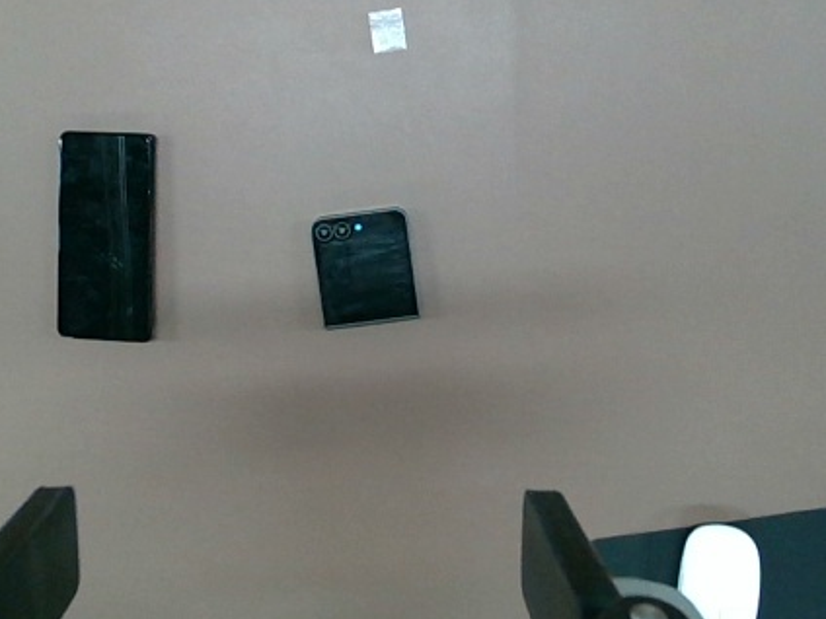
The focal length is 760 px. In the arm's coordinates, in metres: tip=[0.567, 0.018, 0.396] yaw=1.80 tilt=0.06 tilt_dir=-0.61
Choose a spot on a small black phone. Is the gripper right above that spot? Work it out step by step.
Small black phone: at (367, 283)
Going straight down, the gripper lands at: (361, 236)
Error right in the picture ≈ 0.004 m
Error up in the picture ≈ -0.036 m
Picture right, in the arm's axes = (cos(yaw), sin(yaw)) = (cos(1.80), sin(1.80)) = (-0.227, 0.974)
Picture up, in the arm's axes = (-sin(yaw), cos(yaw)) = (-0.974, -0.227)
Move = error right × picture right + error up × picture up = 0.004 × (-0.227, 0.974) + (-0.036) × (-0.974, -0.227) = (0.034, 0.012) m
Target = tip + move = (0.567, 0.018) + (0.034, 0.012) = (0.601, 0.030) m
Distance to move = √(0.034² + 0.012²) = 0.036 m
Lined up (within 0.02 m)? 0.036 ≥ 0.02, so no
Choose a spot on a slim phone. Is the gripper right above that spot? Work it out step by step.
Slim phone: at (106, 195)
Going straight down, the gripper lands at: (361, 236)
Error right in the picture ≈ -0.188 m
Error up in the picture ≈ 0.032 m
Picture right, in the arm's axes = (cos(yaw), sin(yaw)) = (cos(1.80), sin(1.80)) = (-0.227, 0.974)
Picture up, in the arm's axes = (-sin(yaw), cos(yaw)) = (-0.974, -0.227)
Move = error right × picture right + error up × picture up = -0.188 × (-0.227, 0.974) + 0.032 × (-0.974, -0.227) = (0.012, -0.190) m
Target = tip + move = (0.567, 0.018) + (0.012, -0.190) = (0.579, -0.172) m
Distance to move = √(0.012² + (-0.190)²) = 0.190 m
Lined up (within 0.02 m)? 0.190 ≥ 0.02, so no
